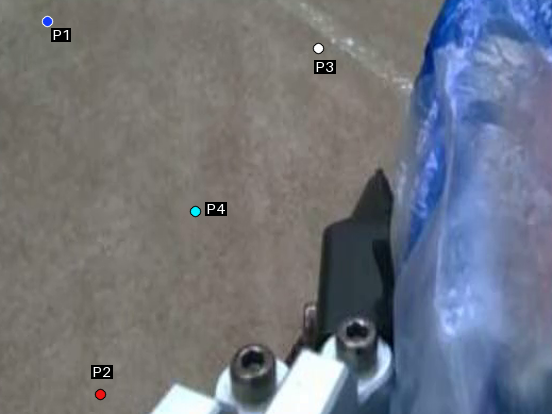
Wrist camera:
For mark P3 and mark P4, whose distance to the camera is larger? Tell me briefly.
Mark P3 sits farther back.
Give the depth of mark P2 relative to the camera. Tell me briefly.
Mark P2 sits about 43.1 cm away.
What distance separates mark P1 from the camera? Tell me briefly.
About 67.4 cm from the camera.
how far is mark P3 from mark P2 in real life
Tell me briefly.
~46.8 cm
